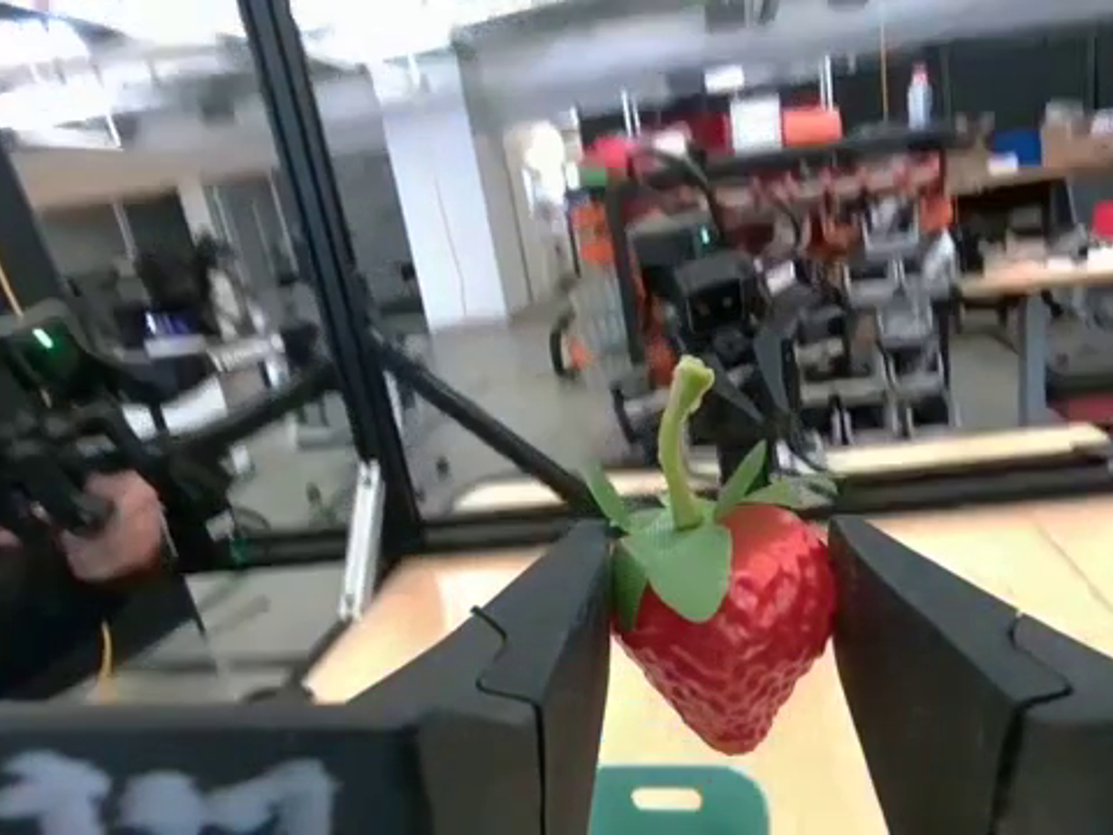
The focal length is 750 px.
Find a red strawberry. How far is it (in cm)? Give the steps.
Location: (722, 664)
Opposite edges: (670, 701), (826, 545)
Span in pixels = √((826 − 670)² + (701 − 545)²) = 221 px
Real span ≈ 2.9 cm
Distance from the camera = focal length × real span / span in pixels = 750 × 2.9 / 221 = 9.8 cm
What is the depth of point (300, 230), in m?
0.675
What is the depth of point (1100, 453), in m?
0.721
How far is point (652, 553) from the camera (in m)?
0.094
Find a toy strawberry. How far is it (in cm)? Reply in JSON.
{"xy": [722, 571], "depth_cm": 9.0}
